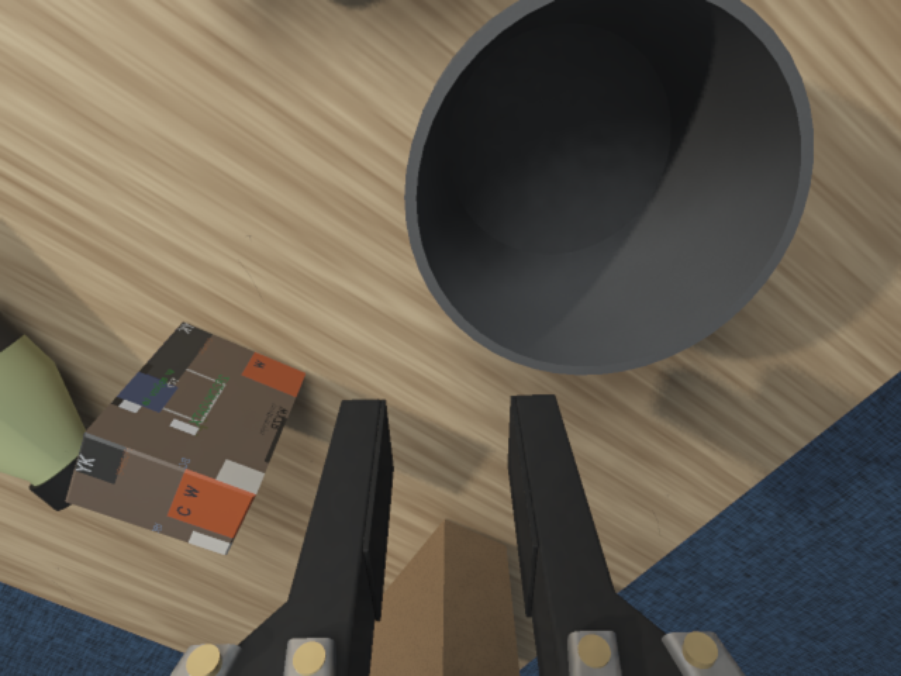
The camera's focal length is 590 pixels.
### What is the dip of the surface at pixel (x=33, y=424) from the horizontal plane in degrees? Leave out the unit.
59

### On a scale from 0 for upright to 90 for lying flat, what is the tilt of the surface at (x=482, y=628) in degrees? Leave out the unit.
0

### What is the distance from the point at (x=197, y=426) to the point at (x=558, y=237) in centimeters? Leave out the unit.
14.0

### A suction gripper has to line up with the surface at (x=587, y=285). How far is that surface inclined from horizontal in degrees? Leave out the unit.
82

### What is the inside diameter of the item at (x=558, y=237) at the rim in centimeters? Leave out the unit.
8.9

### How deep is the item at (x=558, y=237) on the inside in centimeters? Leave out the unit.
6.8

